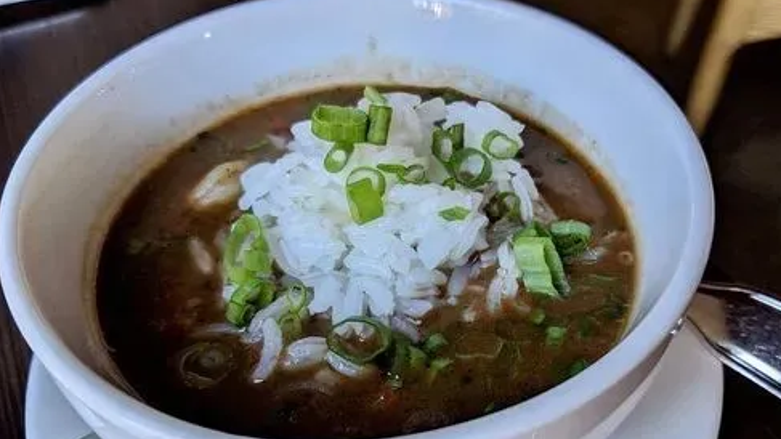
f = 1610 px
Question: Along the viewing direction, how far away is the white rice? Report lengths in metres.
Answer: About 0.27 meters from the camera.

